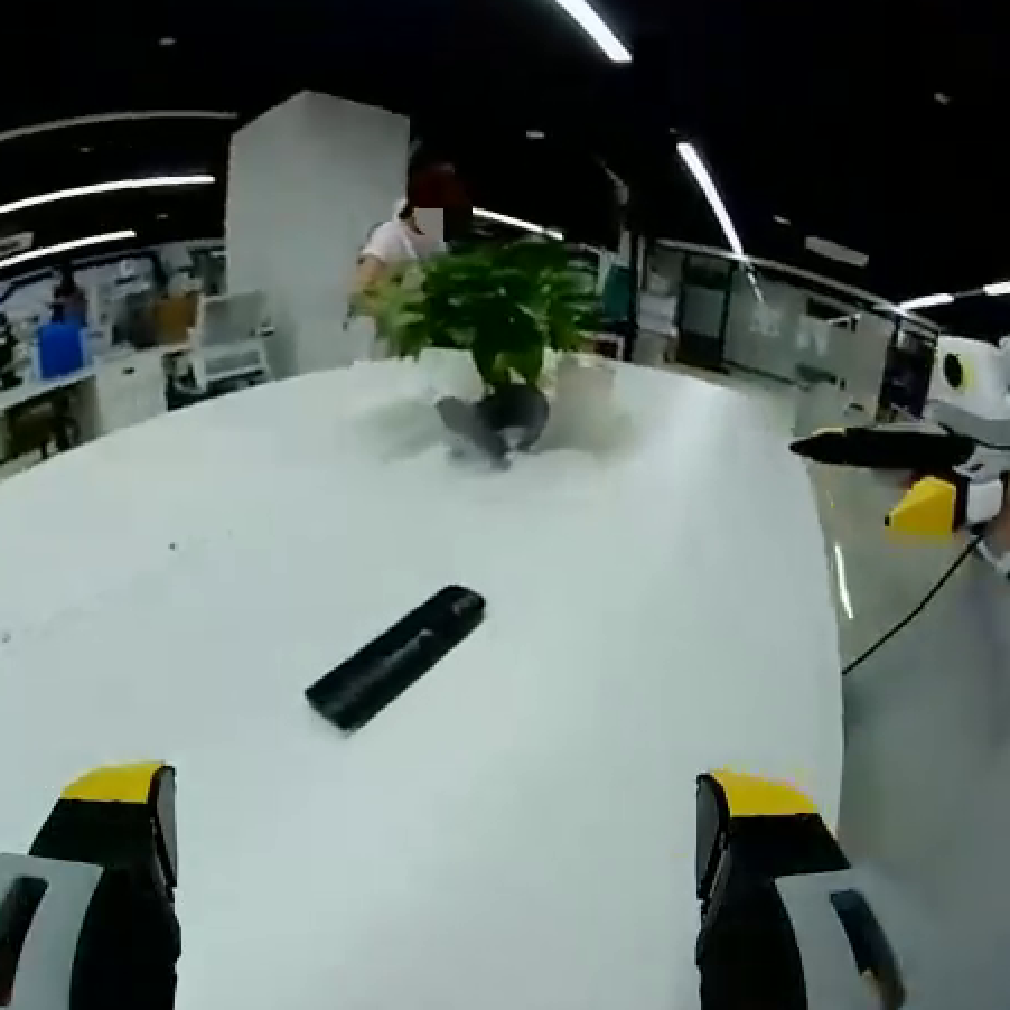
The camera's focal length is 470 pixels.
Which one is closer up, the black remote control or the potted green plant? the black remote control
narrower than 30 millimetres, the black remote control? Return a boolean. false
